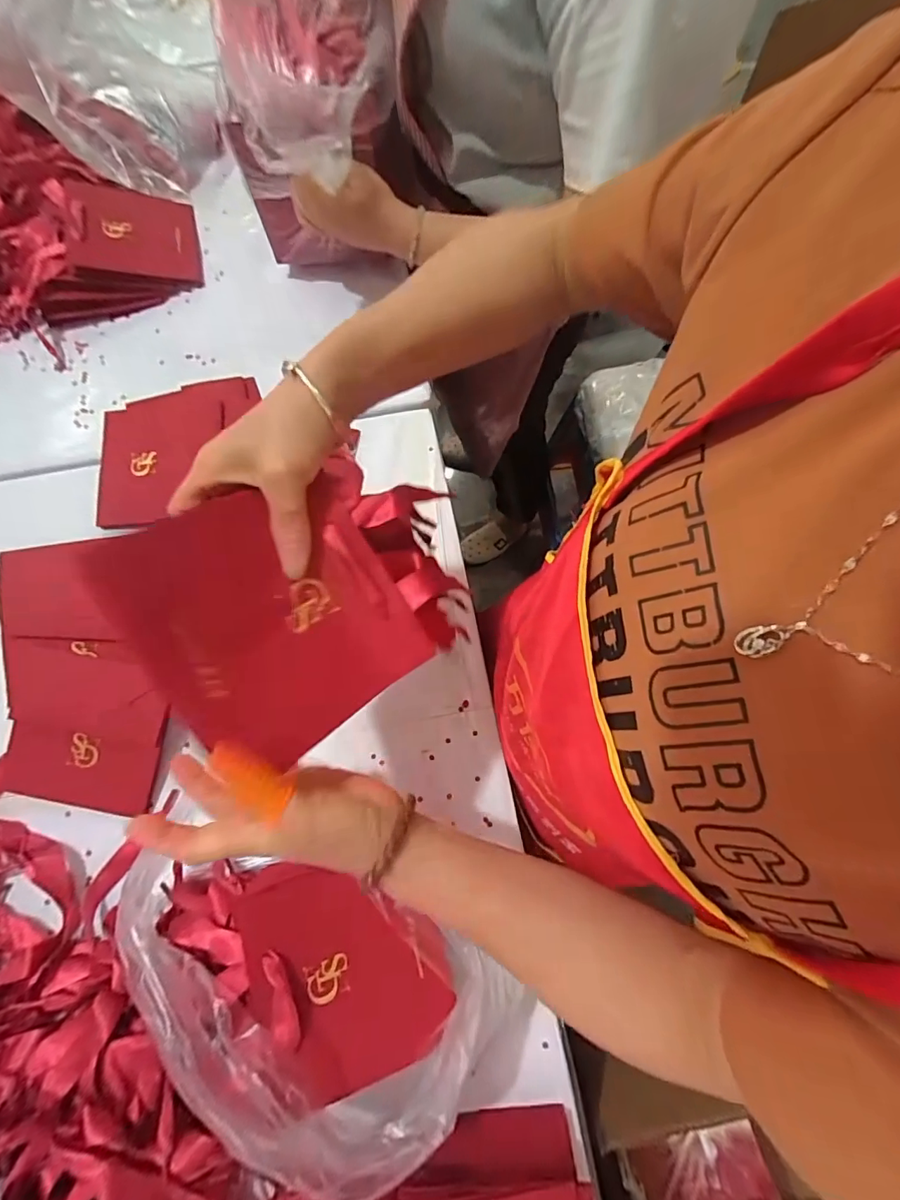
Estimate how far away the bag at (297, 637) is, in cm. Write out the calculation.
Edges: (109, 623), (436, 495)
Physical span ~ 19.8 cm
Span in pixels = sqrt((436 - 109)**2 + (623 - 495)**2) = 351 px
Focal length ~ 480 px
Depth = focal length * physical span / span in pixels = 480 * 19.8 / 351 = 27.1 cm
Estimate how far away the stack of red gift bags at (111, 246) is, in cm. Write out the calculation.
Edges: (45, 286), (202, 286)
Physical span ~ 18.8 cm
Span in pixels = 202 - 45 = 157 px
Depth = focal length * physical span / span in pixels = 480 * 18.8 / 157 = 57.5 cm
